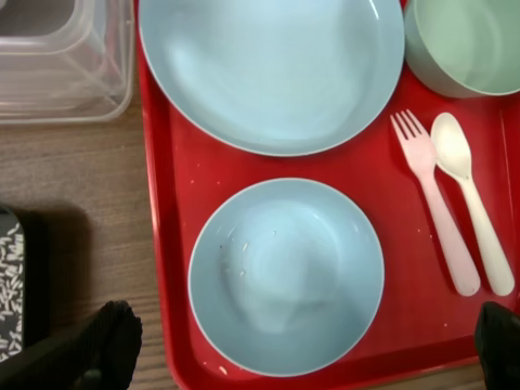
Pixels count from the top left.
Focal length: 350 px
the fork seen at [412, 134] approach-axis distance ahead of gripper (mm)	200
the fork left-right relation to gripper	right
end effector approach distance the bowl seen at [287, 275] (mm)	133
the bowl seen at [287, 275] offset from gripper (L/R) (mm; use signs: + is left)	14
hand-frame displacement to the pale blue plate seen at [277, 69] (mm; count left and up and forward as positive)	22, 42, 205
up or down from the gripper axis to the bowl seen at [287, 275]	down
